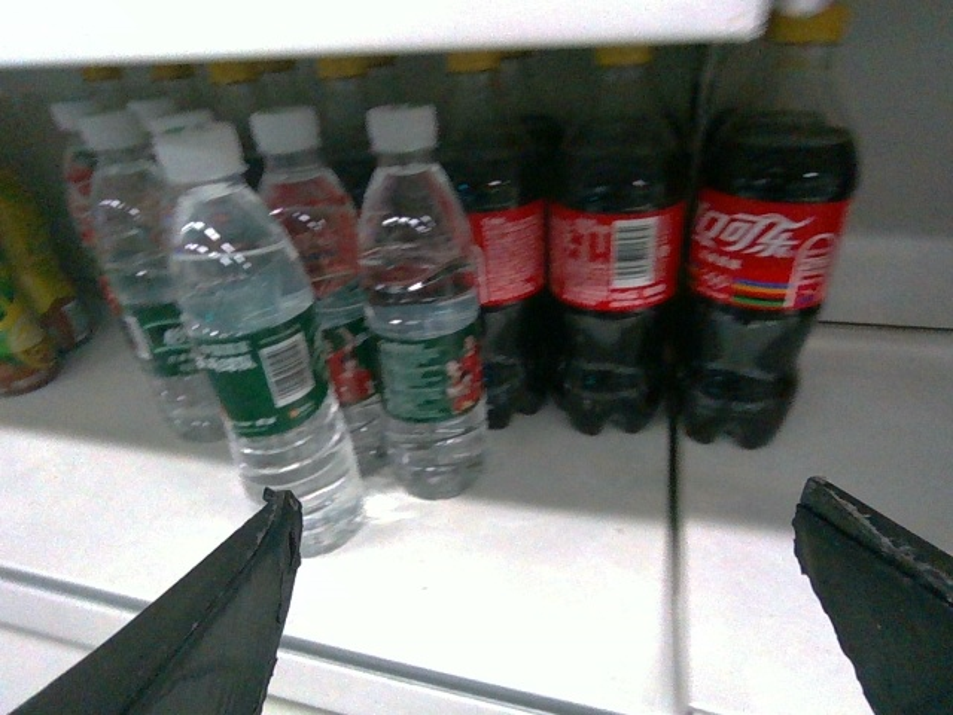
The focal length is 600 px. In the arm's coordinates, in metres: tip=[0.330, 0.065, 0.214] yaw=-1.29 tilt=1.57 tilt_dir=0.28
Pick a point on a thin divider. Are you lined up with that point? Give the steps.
Thin divider: pixel (673, 493)
Going straight down, the gripper lands: below the picture
Offset right in the picture: about 0.095 m
Offset up in the picture: about 0.208 m
Picture right, in the arm's axes = (cos(yaw), sin(yaw)) = (cos(-1.29), sin(-1.29)) = (0.277, -0.961)
Picture up, in the arm's axes = (-sin(yaw), cos(yaw)) = (0.961, 0.277)
Move = offset right * picture right + offset up * picture up = 0.095 * (0.277, -0.961) + 0.208 * (0.961, 0.277) = (0.226, -0.034) m
New position = tip + move = (0.330, 0.065) + (0.226, -0.034) = (0.556, 0.031) m
Length of the move = sqrt(0.226^2 + (-0.034)^2) = 0.229 m
Lined up (within 0.02 m)? 0.229 >= 0.02, so no
